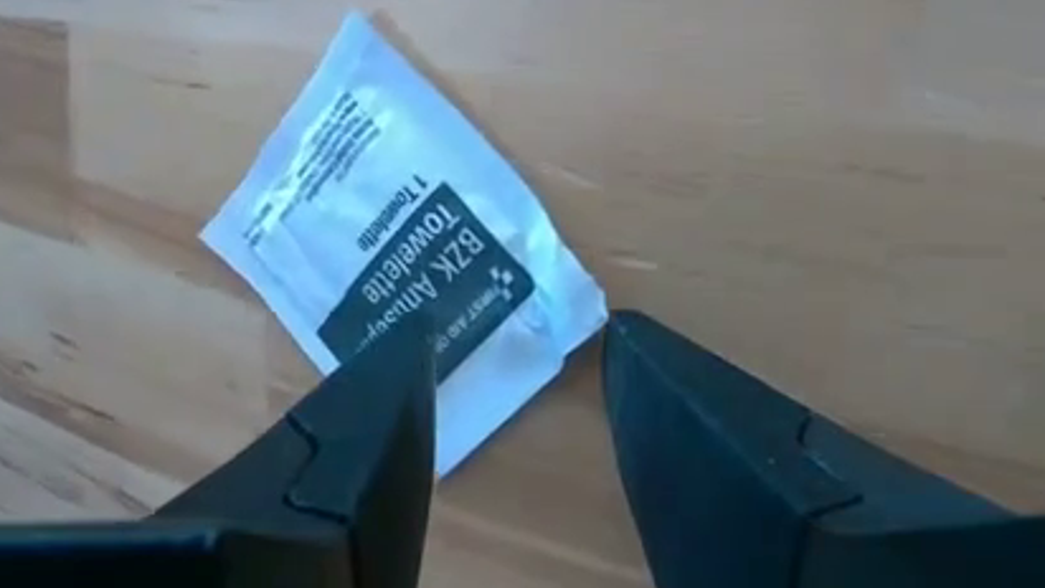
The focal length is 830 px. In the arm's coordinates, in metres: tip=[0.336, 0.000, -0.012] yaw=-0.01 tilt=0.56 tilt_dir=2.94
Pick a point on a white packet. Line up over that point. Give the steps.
White packet: at (379, 226)
Where the gripper would land: (533, 344)
Gap right in the image ≈ -0.024 m
Gap up in the image ≈ 0.013 m
Image right, in the arm's axes = (cos(yaw), sin(yaw)) = (cos(-0.01), sin(-0.01)) = (1.000, -0.010)
Image up, in the arm's axes = (-sin(yaw), cos(yaw)) = (0.010, 1.000)
Move = gap right · image right + gap up · image up = -0.024 · (1.000, -0.010) + 0.013 · (0.010, 1.000) = (-0.024, 0.013) m
Goal = tip + move = (0.336, 0.000) + (-0.024, 0.013) = (0.312, 0.013) m
Distance to move = √((-0.024)² + 0.013²) = 0.027 m
Lined up already (within 0.02 m)? 0.027 ≥ 0.02, so no
